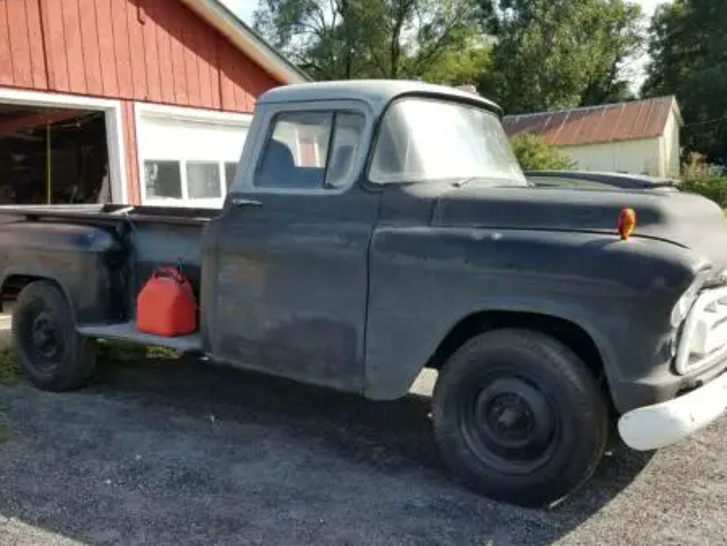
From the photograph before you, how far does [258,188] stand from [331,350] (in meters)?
1.18

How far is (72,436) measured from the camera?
500 centimetres

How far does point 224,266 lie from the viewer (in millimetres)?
4870

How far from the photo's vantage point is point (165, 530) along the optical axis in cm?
363

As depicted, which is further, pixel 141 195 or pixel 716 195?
pixel 716 195

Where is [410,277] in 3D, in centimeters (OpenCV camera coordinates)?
(25, 3, 411)

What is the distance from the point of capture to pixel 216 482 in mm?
4228

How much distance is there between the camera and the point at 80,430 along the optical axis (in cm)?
513

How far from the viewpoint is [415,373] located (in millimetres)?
4142

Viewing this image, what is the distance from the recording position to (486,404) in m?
3.99

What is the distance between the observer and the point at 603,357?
361cm

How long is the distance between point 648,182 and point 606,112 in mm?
36805

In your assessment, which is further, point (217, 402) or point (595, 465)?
point (217, 402)

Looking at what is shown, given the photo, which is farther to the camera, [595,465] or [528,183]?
[528,183]

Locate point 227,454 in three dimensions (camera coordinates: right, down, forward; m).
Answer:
(-0.83, 1.11, 4.66)

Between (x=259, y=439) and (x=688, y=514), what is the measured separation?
2.51 metres

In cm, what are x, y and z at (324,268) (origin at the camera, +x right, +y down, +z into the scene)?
(-23, -3, 442)

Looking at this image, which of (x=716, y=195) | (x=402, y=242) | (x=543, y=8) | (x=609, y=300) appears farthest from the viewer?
(x=543, y=8)

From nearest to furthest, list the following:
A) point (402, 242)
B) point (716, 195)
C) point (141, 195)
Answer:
point (402, 242)
point (141, 195)
point (716, 195)

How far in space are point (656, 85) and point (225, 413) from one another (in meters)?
54.7

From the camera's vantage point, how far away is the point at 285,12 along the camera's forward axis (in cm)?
3826

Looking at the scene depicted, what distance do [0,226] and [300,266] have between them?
10.9 feet

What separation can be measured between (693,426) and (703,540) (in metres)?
0.53
